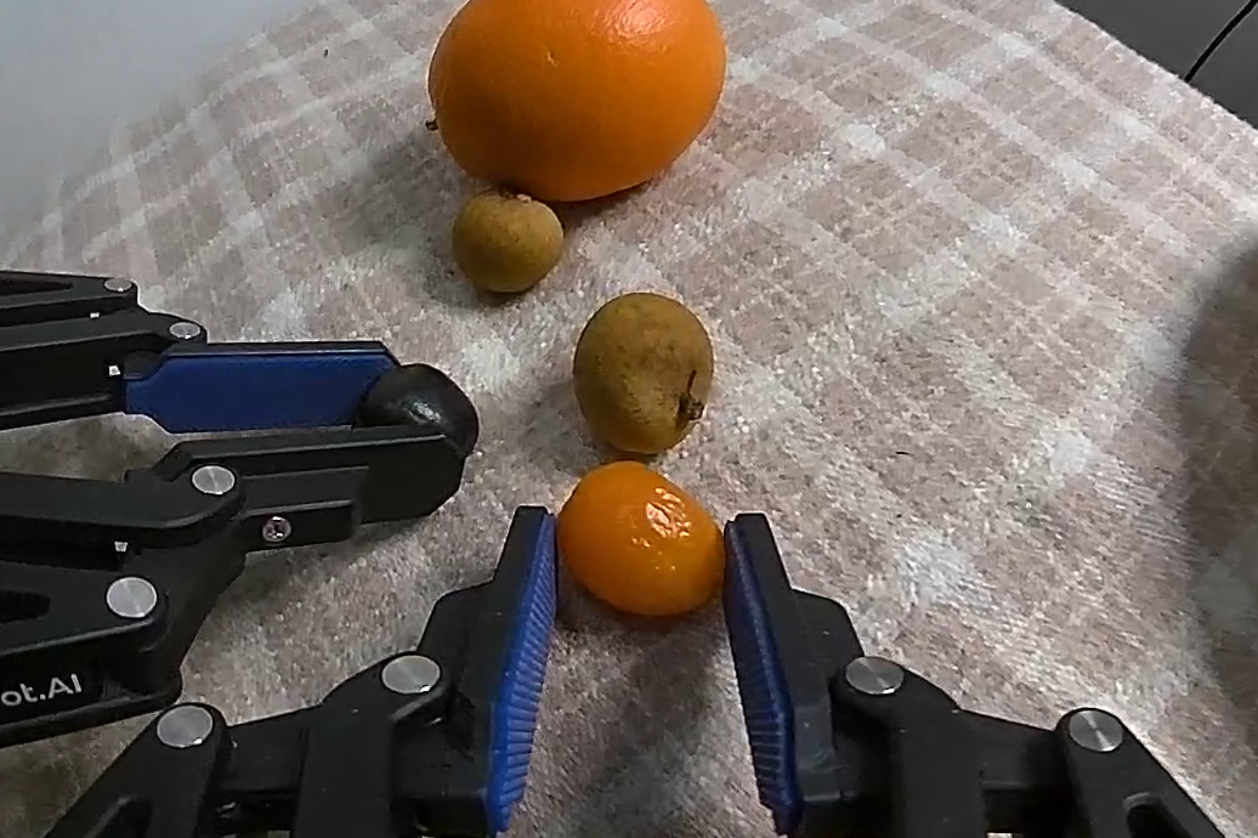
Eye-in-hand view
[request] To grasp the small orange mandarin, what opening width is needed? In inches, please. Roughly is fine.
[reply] Looks like 1 inch.
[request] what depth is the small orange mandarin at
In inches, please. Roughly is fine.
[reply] It's about 4 inches away.
